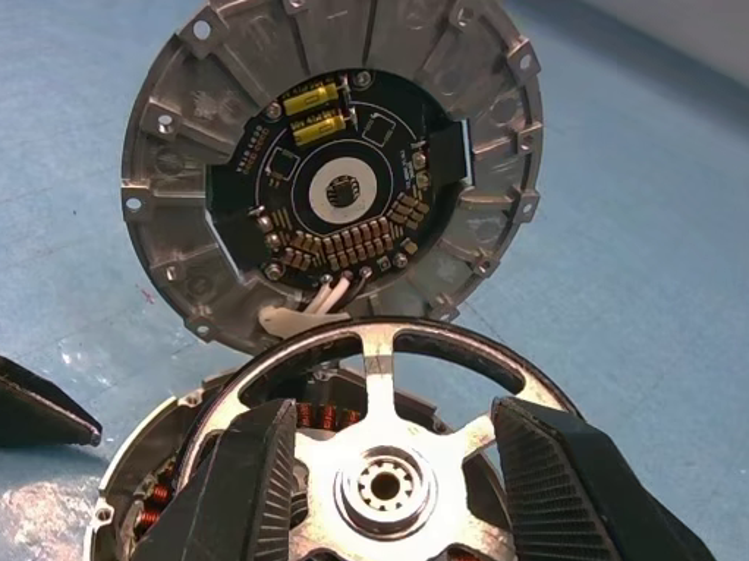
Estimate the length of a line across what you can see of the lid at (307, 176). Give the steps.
True size ≈ 8.9 cm
Opposite edges: (123, 176), (535, 176)
Size in pixels = 535 - 123 = 412 px
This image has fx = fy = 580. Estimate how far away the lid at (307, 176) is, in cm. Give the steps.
Distance = focal length × true size / size in pixels = 580 × 8.9 / 412 = 12.5 cm
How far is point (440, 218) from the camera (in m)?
0.138
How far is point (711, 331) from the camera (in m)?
0.249
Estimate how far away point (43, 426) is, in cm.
15.8
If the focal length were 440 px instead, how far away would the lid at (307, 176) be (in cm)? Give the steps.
Distance = focal length × true size / size in pixels = 440 × 8.9 / 412 = 9.5 cm
